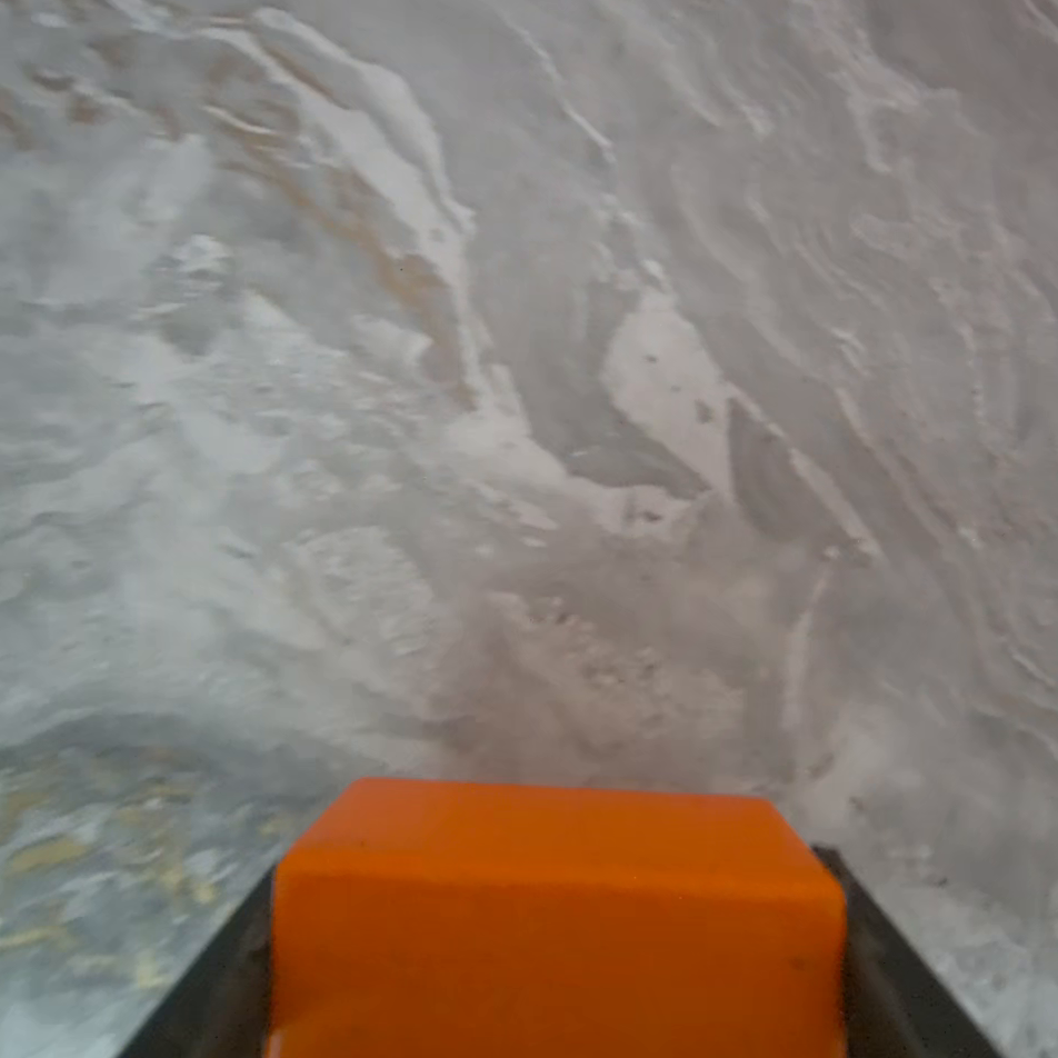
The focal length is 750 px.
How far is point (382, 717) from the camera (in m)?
0.129
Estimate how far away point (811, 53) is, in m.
0.145
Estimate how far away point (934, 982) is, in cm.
7.1
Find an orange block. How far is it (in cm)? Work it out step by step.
Pixel: (559, 965)
Edge pixels: (272, 963), (840, 963)
Apparent size = 840 - 272 = 568 px
Actual size ≈ 5.8 cm
Depth = focal length × actual size / apparent size = 750 × 5.8 / 568 = 7.7 cm
